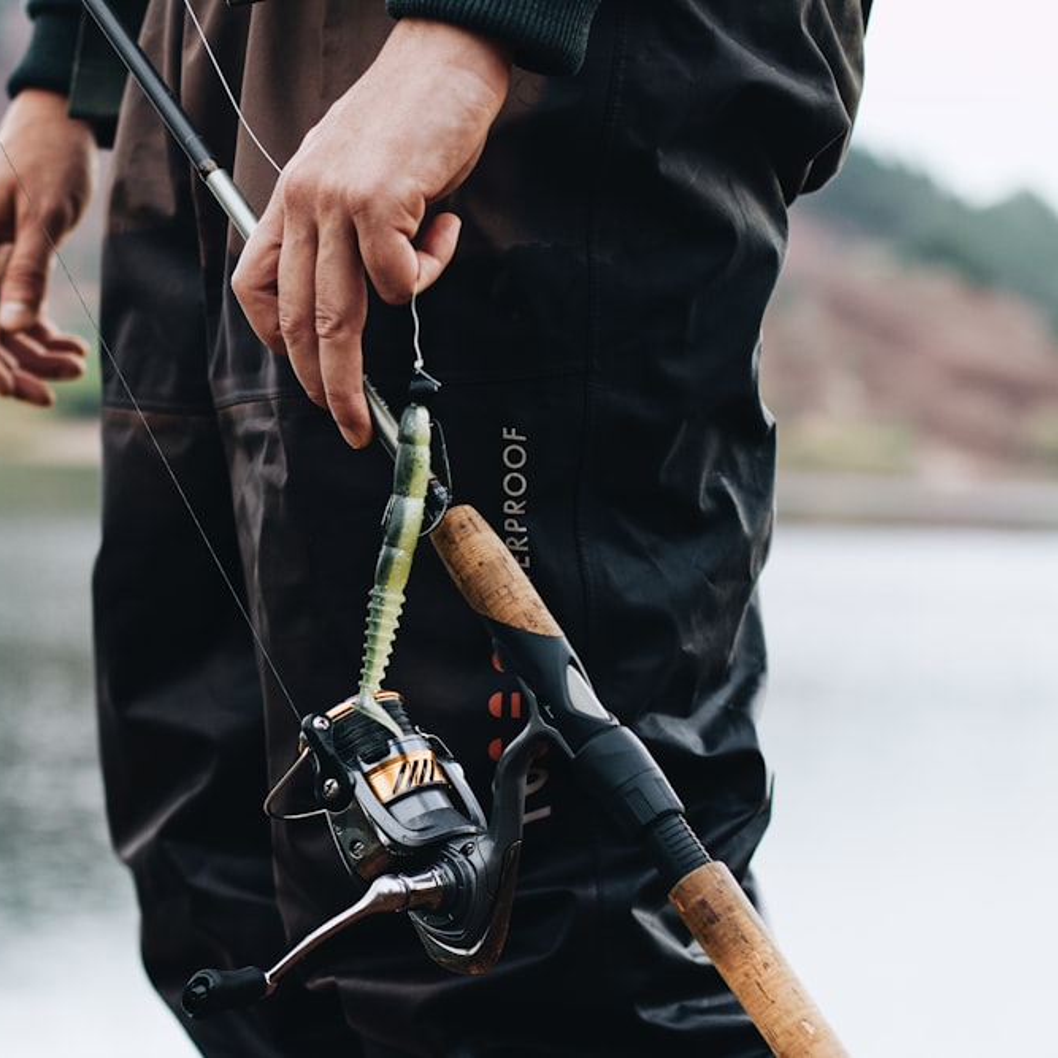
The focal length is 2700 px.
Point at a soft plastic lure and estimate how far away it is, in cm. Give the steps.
Pixel: (395, 559)
Endpoints: (370, 714), (421, 403)
Size in pixels = √((421 − 370)² + (714 − 403)²) = 315 px
Real size ≈ 10.5 cm
Depth = focal length × real size ÷ size in pixels = 2700 × 10.5 ÷ 315 = 90.0 cm
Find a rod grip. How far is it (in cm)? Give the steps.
Pixel: (489, 573)
Endpoints: (441, 517), (559, 638)
Size in pixels = √((559 − 441)² + (638 − 517)²) = 169 px
Real size ≈ 5.7 cm
Depth = focal length × real size ÷ size in pixels = 2700 × 5.7 ÷ 169 = 91.1 cm
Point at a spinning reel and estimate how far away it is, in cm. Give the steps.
Pixel: (444, 820)
Endpoints: (183, 996), (625, 730)
Size in pixels = √((625 − 183)² + (996 − 730)²) = 516 px
Real size ≈ 17.1 cm
Depth = focal length × real size ÷ size in pixels = 2700 × 17.1 ÷ 516 = 89.5 cm
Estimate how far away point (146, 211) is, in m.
1.078
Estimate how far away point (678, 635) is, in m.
0.944
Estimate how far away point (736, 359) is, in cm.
95.4
